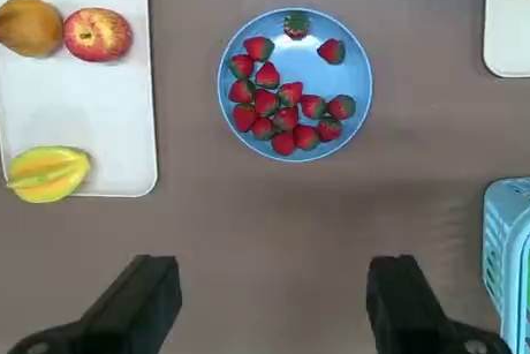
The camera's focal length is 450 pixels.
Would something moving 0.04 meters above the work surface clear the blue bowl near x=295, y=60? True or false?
true
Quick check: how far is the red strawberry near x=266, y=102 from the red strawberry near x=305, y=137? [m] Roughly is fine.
approximately 0.07 meters
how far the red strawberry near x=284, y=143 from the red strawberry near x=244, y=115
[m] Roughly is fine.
approximately 0.06 meters
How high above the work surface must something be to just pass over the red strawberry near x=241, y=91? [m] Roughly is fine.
approximately 0.03 meters
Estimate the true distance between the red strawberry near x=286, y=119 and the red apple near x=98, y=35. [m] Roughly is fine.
approximately 0.25 meters
